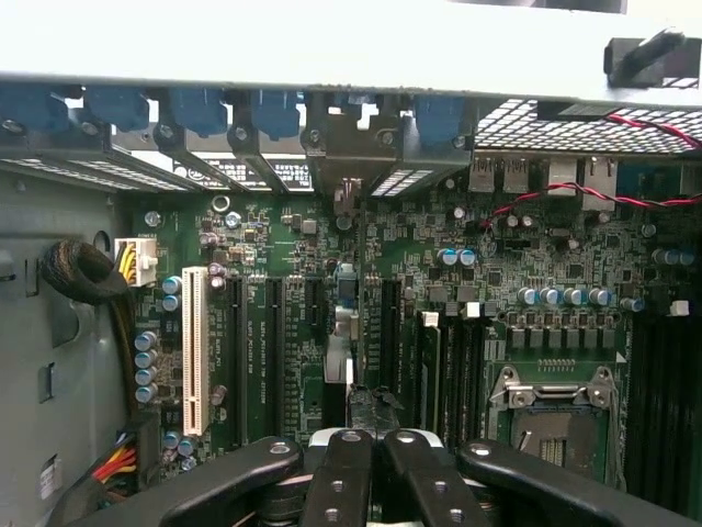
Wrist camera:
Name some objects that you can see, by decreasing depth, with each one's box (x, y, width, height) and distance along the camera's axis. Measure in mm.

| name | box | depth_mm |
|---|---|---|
| silver cylindrical capacitor | [620, 298, 25, 14] | 236 |
| silver cylindrical capacitor | [652, 248, 28, 18] | 236 |
| silver cylindrical capacitor | [588, 288, 22, 18] | 233 |
| silver cylindrical capacitor | [564, 288, 20, 18] | 233 |
| silver cylindrical capacitor | [518, 288, 18, 17] | 232 |
| silver cylindrical capacitor | [540, 288, 18, 17] | 232 |
| black PCIe slot | [380, 279, 21, 115] | 230 |
| black PCIe slot | [264, 278, 21, 157] | 230 |
| silver cylindrical capacitor | [178, 437, 19, 20] | 227 |
| silver cylindrical capacitor | [162, 430, 20, 20] | 226 |
| silver cylindrical capacitor | [211, 385, 16, 21] | 226 |
| black PCIe slot | [225, 277, 23, 169] | 225 |
| silver cylindrical capacitor | [135, 383, 23, 21] | 223 |
| silver cylindrical capacitor | [134, 330, 24, 21] | 223 |
| silver cylindrical capacitor | [134, 349, 24, 20] | 223 |
| silver cylindrical capacitor | [135, 367, 23, 19] | 223 |
| silver cylindrical capacitor | [161, 295, 20, 17] | 222 |
| silver cylindrical capacitor | [161, 276, 21, 19] | 222 |
| white PCI slot | [181, 267, 29, 169] | 219 |
| white power connector | [114, 237, 44, 51] | 214 |

